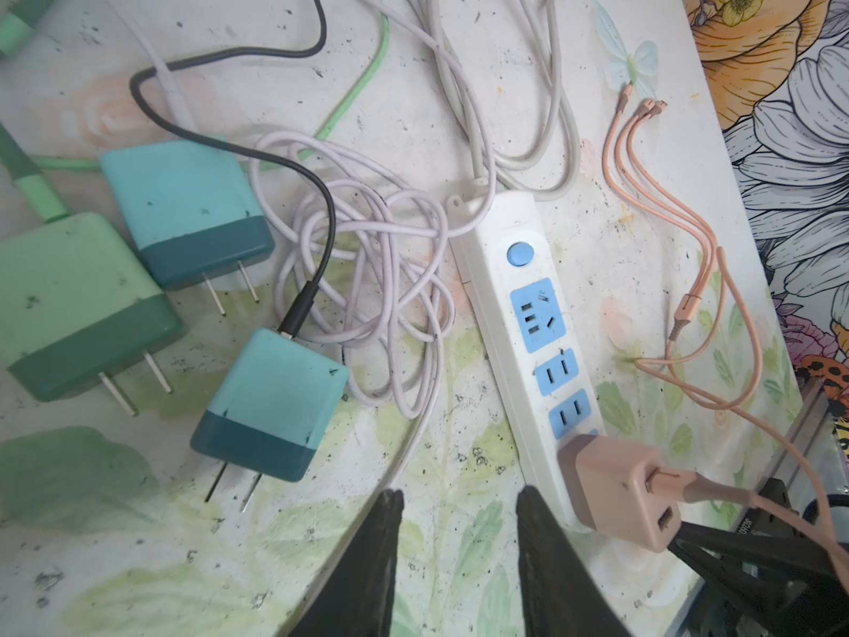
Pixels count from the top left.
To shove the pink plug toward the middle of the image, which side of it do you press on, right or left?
right

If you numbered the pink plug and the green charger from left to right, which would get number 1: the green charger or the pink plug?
the green charger

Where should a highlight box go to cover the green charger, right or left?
left

